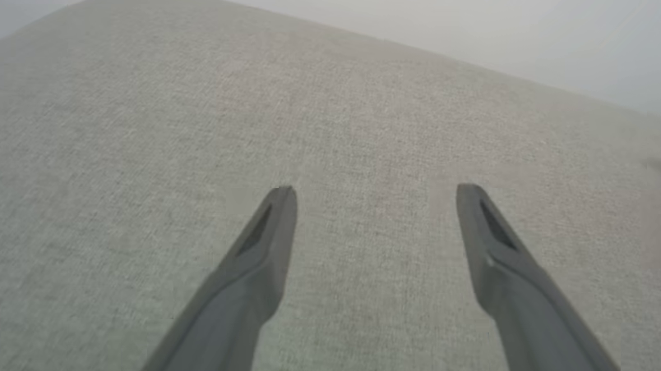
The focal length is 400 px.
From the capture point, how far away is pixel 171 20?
39.1 centimetres

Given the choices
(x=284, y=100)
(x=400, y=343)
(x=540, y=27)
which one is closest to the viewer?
(x=400, y=343)

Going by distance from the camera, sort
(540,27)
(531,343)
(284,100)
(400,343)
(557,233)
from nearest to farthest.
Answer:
(531,343) < (400,343) < (557,233) < (284,100) < (540,27)

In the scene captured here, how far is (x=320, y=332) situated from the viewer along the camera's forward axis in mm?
184

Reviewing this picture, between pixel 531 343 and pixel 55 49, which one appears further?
pixel 55 49

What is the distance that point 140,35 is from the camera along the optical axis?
1.169ft

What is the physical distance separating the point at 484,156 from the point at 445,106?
6.6cm

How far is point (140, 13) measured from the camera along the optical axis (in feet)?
1.304

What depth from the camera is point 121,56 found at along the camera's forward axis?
1.069 feet

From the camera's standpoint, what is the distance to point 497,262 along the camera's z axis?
7.5cm

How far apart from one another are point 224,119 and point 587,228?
0.248 m

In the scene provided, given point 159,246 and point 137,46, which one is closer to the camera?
point 159,246

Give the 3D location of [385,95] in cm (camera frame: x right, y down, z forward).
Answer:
(4.6, -7.4, 32.5)

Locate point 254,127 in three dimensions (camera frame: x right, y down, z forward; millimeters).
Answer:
(-49, -39, 272)

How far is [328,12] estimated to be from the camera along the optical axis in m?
0.635

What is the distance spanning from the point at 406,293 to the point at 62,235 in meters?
0.165

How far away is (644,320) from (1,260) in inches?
12.53

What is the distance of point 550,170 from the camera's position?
280 millimetres

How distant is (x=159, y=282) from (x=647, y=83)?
767 millimetres

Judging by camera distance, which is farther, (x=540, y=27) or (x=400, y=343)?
(x=540, y=27)

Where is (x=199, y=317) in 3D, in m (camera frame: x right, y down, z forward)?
(-0.022, 0.022, 0.072)

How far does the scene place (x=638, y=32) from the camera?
556mm

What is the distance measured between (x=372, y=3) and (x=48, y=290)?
1.866ft
